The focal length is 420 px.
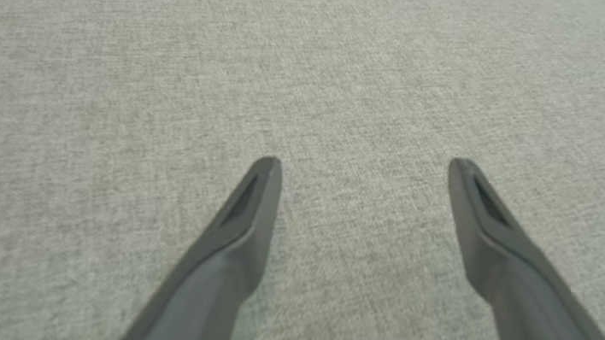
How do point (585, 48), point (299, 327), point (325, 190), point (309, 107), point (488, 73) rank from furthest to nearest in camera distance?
point (585, 48)
point (488, 73)
point (309, 107)
point (325, 190)
point (299, 327)

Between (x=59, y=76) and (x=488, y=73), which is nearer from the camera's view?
(x=59, y=76)

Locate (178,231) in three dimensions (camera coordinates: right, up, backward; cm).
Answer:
(-3.1, -1.5, -10.9)

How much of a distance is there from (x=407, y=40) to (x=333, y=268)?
0.13 m

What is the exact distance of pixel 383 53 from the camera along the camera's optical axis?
0.582ft

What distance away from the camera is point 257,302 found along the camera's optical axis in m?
0.10

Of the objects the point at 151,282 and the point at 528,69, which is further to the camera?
the point at 528,69

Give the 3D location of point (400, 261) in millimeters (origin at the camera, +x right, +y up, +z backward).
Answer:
(26, -24, -110)

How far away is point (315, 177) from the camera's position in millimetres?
125

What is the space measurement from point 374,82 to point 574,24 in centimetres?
17.4

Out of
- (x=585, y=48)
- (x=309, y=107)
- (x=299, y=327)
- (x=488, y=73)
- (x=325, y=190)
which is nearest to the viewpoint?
(x=299, y=327)

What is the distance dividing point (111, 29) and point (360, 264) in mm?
131

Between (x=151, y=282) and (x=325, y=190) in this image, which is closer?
(x=151, y=282)

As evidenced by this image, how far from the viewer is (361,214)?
4.66 inches

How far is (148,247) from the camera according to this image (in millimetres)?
106

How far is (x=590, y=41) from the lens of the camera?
223 millimetres

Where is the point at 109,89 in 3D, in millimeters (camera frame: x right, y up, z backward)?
(-62, 27, -141)

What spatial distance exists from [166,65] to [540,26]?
8.19 inches

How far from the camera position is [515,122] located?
0.16m

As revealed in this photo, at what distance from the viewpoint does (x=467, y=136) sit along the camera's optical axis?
5.79 inches

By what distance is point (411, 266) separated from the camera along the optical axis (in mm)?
110

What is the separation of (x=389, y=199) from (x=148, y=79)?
0.09m

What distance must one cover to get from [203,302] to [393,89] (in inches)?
4.56
